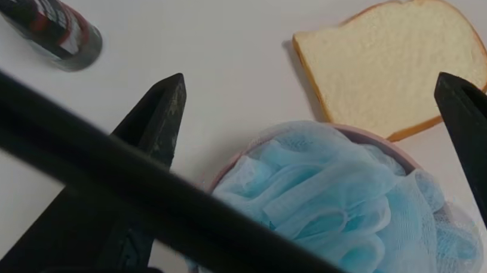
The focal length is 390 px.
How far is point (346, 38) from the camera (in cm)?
30.8
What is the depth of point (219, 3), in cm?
36.0
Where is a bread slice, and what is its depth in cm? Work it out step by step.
Position in the image: (374, 58)
Opposite edges: (317, 97), (480, 39)
Apparent span = √((480 - 317)² + (97 - 39)²) = 173 px
Actual span ≈ 13.3 cm
Distance from the camera = focal length × actual span / apparent span = 390 × 13.3 / 173 = 30.0 cm
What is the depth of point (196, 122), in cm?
32.3
